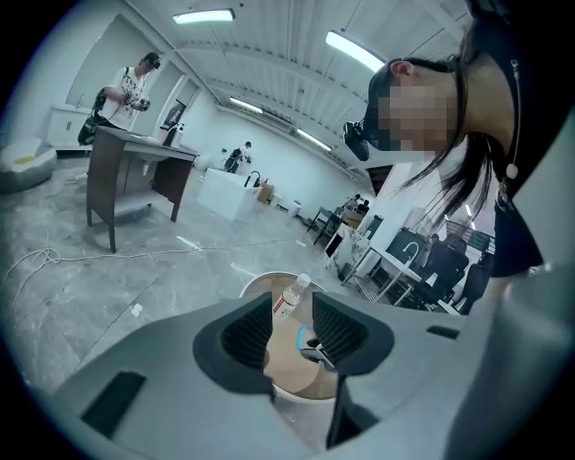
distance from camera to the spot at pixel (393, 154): 7.6 ft
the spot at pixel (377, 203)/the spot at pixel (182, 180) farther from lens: the spot at pixel (377, 203)
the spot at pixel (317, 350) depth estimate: 0.8 ft
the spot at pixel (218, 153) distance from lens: 14.0 ft
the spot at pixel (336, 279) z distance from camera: 6.5 ft
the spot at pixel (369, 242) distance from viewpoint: 6.8 ft
